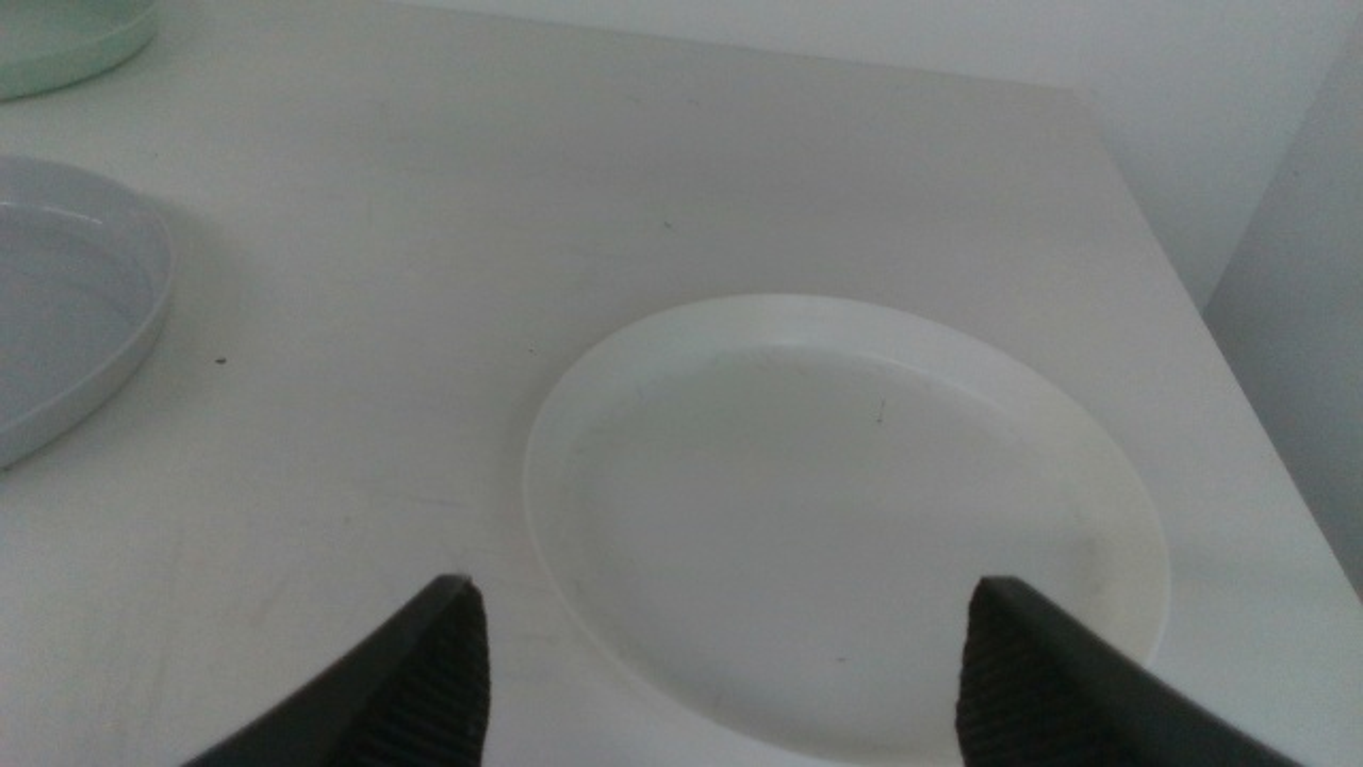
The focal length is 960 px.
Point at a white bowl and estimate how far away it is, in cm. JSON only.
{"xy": [852, 512], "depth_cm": 30.3}
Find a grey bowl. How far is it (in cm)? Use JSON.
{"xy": [54, 299], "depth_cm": 34.5}
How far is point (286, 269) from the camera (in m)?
0.376
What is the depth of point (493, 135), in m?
0.482
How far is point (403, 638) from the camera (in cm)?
9.5
